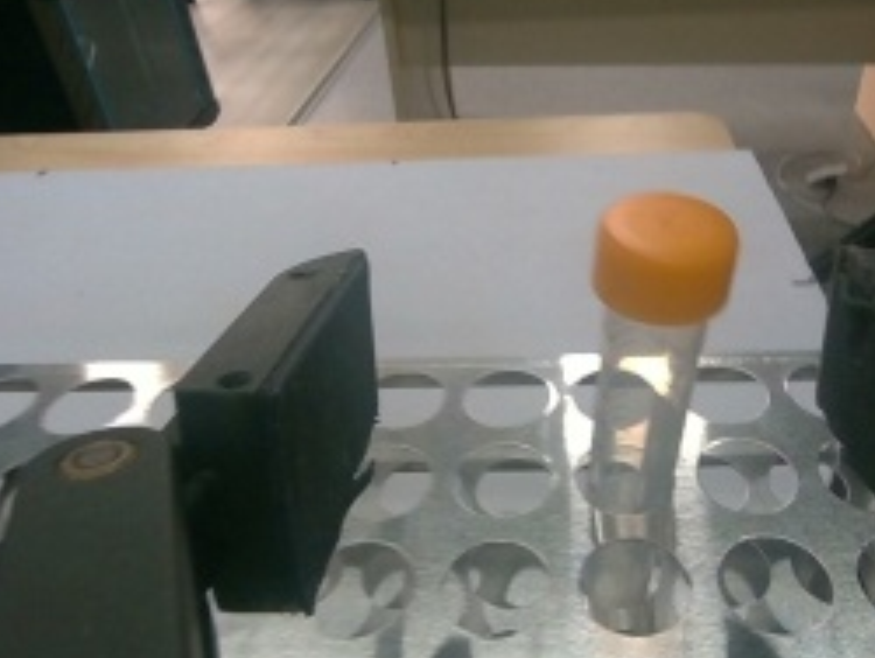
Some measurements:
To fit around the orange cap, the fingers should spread 2cm.
